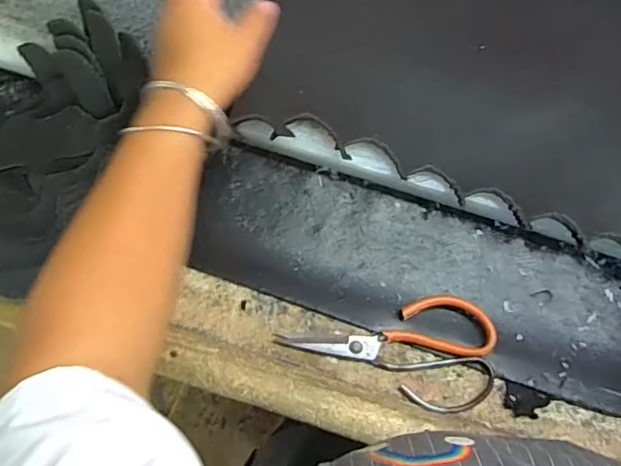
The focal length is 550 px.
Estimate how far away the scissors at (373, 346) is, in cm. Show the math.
Opposite edges: (274, 334), (453, 413)
Physical size across the view ~ 18.1 cm
Apparent size = sqrt((453 - 274)**2 + (413 - 334)**2) = 196 px
Distance = focal length * physical size / apparent size = 550 * 18.1 / 196 = 50.8 cm
